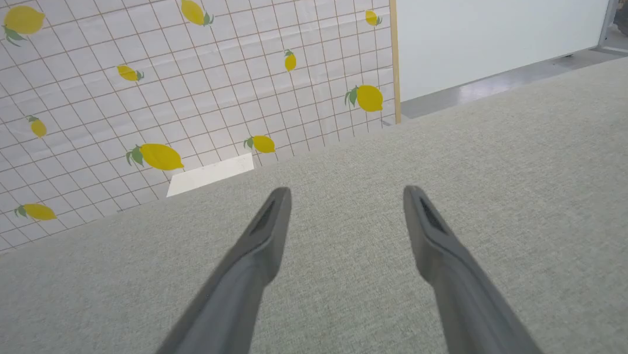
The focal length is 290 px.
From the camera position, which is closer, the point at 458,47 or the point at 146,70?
the point at 146,70

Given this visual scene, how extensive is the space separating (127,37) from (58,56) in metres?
0.14

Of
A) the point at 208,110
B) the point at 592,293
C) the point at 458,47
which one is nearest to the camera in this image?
the point at 592,293

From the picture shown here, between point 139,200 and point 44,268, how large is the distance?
590 millimetres

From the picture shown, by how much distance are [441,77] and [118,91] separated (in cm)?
101.3

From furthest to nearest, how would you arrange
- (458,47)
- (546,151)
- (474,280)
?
(458,47) → (546,151) → (474,280)

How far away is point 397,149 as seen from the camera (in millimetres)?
287

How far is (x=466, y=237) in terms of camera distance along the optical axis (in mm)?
176

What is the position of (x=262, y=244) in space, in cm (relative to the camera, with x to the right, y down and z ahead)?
(-1.4, 1.9, 8.3)

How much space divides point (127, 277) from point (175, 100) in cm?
57.2

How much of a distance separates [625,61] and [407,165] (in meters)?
0.42

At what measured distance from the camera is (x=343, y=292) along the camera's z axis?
0.17 metres

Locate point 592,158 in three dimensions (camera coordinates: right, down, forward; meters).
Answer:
(0.227, -0.015, 0.211)

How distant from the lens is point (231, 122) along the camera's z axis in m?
0.76

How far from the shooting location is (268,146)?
32.28 inches

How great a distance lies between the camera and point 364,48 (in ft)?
2.46

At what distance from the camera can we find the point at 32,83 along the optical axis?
59.8 centimetres

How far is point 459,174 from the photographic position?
23.0cm

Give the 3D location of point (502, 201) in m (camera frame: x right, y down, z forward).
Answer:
(0.135, 0.017, 0.194)

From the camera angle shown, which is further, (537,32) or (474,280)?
(537,32)

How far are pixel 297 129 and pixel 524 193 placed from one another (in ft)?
2.19

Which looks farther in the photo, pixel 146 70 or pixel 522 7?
pixel 522 7

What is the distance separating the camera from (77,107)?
64.6cm
